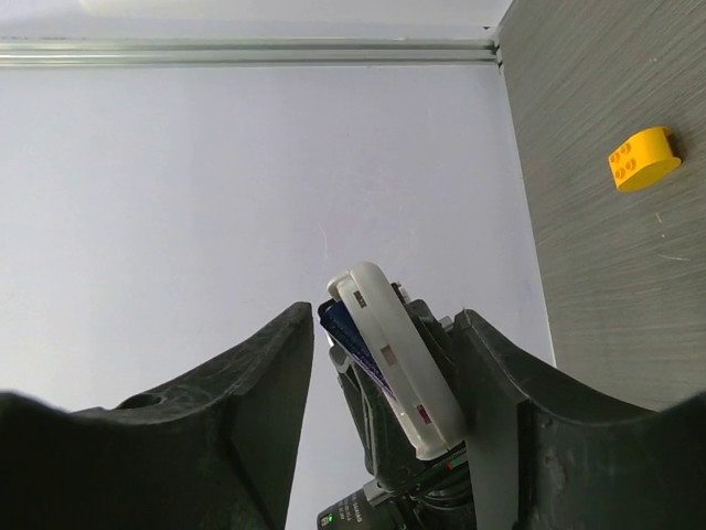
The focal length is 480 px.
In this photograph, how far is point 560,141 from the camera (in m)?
0.581

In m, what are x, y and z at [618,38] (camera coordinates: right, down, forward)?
(0.268, -0.230, 0.459)

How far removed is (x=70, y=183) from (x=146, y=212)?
113mm

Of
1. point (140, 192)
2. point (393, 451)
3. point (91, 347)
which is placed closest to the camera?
point (393, 451)

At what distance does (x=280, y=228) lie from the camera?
2.402 ft

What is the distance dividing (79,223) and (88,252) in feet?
0.145

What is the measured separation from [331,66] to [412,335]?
0.759 metres

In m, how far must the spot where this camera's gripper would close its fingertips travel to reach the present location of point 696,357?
0.387

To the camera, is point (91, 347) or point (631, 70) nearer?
point (631, 70)

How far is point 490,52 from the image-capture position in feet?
2.665

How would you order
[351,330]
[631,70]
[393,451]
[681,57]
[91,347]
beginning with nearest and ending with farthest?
[351,330] → [393,451] → [681,57] → [631,70] → [91,347]

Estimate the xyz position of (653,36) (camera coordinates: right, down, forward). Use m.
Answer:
(0.275, -0.209, 0.412)

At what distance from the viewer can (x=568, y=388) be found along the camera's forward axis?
0.082 metres

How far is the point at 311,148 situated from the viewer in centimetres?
76.2

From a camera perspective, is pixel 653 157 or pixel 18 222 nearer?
pixel 653 157

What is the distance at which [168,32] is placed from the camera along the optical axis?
75.6 centimetres

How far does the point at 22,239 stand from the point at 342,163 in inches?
18.19

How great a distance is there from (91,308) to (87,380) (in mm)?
96

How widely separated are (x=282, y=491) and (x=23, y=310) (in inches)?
27.86

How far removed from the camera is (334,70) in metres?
0.793

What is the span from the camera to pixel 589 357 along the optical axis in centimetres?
55.8

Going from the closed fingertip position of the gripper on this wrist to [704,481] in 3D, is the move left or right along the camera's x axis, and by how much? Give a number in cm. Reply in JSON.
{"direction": "right", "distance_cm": 1.7}

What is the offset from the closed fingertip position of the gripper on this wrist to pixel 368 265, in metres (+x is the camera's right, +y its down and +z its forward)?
(-0.005, -0.017, -0.022)

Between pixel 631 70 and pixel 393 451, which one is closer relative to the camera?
pixel 393 451

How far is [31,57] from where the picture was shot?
0.744 metres

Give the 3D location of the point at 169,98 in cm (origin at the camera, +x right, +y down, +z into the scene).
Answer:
(-28.0, -25.5, 75.6)

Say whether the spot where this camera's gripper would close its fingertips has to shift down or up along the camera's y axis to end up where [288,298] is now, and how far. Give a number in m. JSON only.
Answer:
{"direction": "down", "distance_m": 0.032}
